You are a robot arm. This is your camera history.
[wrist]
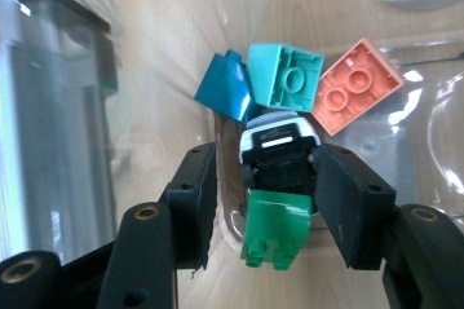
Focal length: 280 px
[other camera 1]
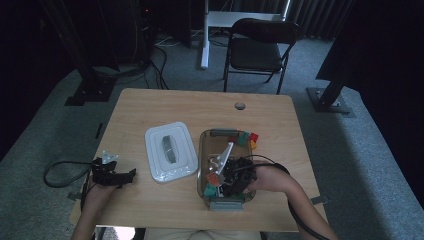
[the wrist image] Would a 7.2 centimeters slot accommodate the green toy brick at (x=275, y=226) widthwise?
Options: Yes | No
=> Yes
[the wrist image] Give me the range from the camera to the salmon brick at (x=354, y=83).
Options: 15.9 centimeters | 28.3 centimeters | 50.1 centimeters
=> 15.9 centimeters
